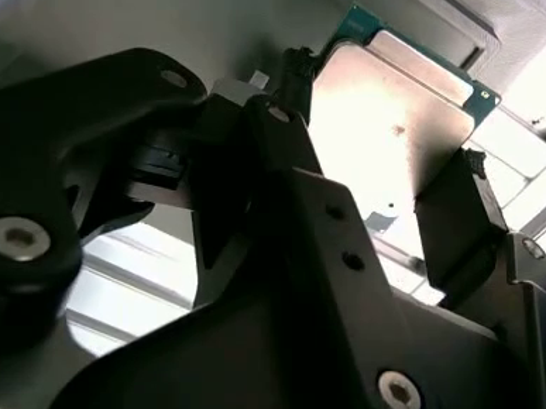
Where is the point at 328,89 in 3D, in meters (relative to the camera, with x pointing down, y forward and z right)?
(-0.029, 0.143, 0.014)

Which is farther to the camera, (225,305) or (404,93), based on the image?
(404,93)

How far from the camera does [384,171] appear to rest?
0.512 feet

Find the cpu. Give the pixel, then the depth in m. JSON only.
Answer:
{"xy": [401, 124], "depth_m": 0.147}

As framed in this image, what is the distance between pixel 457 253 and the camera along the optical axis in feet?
0.45

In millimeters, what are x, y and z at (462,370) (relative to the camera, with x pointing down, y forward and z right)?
(26, 84, 29)

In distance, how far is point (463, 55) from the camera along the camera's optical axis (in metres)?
0.17

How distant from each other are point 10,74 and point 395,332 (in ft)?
0.56

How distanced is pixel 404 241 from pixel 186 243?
0.09 m

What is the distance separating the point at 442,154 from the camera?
151 mm

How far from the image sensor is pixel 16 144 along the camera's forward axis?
0.08 metres

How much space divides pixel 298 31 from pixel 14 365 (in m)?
0.14

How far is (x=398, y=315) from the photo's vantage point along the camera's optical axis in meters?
0.08

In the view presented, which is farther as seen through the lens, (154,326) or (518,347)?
(154,326)

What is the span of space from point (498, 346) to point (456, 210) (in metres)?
0.06

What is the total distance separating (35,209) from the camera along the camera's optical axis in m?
0.07

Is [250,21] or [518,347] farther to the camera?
[250,21]

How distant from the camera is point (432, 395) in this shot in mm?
67
